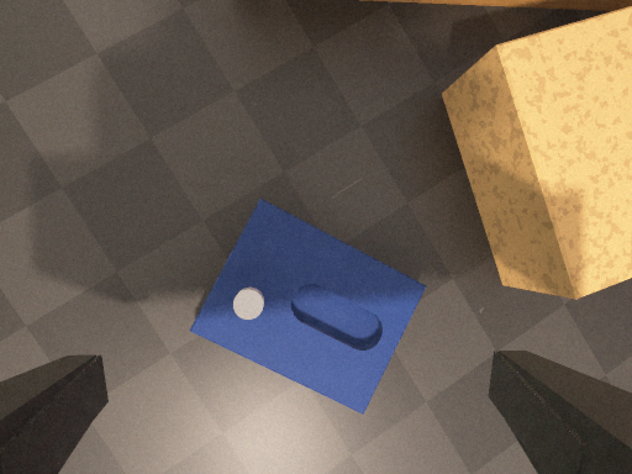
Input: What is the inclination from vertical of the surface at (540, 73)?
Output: About 90°
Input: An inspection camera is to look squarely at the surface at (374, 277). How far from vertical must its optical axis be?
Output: About 0°
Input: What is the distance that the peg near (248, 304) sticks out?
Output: About 0.6 cm
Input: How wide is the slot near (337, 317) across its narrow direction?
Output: About 1.4 cm
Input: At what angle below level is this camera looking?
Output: About 83°
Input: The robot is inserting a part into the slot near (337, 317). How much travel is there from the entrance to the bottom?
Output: About 0.5 cm
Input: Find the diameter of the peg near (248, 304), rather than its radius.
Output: About 0.9 cm
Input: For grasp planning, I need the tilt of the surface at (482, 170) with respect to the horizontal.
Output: About 90°
